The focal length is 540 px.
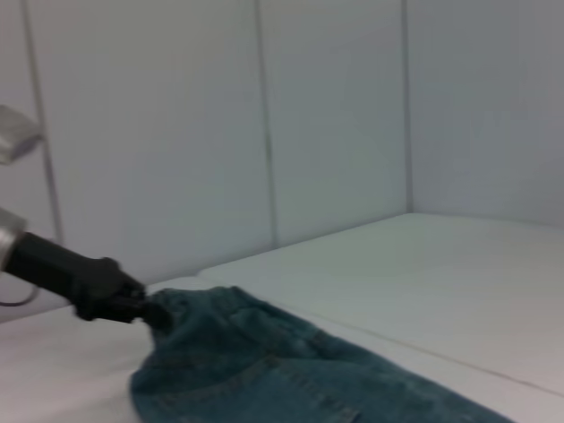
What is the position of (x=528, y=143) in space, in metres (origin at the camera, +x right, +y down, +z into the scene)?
(0.458, -0.125, 1.012)

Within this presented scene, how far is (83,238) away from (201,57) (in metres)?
0.346

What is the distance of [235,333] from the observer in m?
0.530

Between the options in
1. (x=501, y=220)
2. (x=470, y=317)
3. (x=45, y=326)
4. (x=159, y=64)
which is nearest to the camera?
(x=470, y=317)

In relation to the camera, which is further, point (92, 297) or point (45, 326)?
point (45, 326)

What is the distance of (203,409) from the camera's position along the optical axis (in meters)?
0.444

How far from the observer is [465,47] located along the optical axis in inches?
42.22

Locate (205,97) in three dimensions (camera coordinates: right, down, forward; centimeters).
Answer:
(-12.8, -19.1, 90.9)

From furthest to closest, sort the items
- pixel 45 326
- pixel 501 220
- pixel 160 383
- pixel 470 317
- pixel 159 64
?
pixel 501 220
pixel 159 64
pixel 45 326
pixel 470 317
pixel 160 383

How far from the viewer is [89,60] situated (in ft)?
2.609

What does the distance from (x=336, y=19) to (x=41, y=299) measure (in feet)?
2.364

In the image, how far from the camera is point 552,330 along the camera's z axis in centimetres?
55.6

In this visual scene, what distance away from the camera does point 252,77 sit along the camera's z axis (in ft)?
3.146

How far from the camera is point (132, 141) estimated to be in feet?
2.771

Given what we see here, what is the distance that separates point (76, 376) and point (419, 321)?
1.215 feet

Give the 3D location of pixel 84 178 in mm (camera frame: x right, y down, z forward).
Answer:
(-291, -48, 808)

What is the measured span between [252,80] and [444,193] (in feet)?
1.619

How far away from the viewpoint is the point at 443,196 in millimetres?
1173

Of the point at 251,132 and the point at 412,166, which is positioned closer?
the point at 251,132

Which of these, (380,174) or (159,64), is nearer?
(159,64)

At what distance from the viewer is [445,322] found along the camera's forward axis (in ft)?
1.987

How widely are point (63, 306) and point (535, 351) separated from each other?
0.629 m

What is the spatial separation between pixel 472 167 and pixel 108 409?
868 mm
